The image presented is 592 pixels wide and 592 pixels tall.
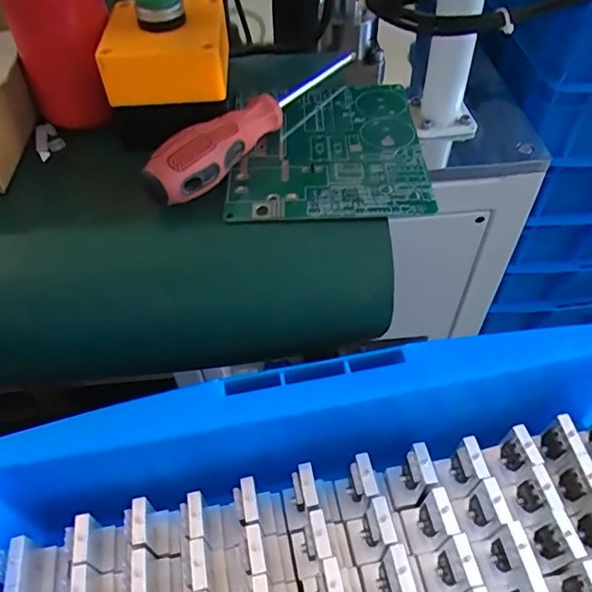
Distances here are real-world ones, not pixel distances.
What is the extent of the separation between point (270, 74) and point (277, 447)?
0.297 metres

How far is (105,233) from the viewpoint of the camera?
318mm

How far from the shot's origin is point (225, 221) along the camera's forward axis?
1.001 feet

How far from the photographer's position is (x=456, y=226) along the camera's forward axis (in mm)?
557

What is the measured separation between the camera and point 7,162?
0.349 m

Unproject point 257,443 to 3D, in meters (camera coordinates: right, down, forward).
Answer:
(-0.022, 0.085, 0.304)

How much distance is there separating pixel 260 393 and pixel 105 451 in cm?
8.9

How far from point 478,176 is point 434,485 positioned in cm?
31.3

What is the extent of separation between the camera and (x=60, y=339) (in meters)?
0.340

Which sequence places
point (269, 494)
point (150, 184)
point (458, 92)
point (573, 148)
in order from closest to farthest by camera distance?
point (150, 184), point (269, 494), point (458, 92), point (573, 148)

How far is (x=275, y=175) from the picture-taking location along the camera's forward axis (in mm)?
325

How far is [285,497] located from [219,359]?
9.7 cm

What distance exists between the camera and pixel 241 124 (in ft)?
1.050

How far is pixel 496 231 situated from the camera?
0.567 meters

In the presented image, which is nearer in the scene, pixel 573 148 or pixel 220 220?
pixel 220 220

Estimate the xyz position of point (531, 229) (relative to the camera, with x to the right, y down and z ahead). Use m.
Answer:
(0.367, -0.103, 0.817)

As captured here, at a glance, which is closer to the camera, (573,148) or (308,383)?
(308,383)

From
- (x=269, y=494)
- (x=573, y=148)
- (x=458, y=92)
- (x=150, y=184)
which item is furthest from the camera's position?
(x=573, y=148)

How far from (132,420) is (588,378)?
284mm

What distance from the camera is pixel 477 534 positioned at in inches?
12.41

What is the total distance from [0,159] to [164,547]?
0.882 feet

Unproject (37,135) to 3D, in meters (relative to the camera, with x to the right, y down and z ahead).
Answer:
(-0.175, -0.109, 0.357)
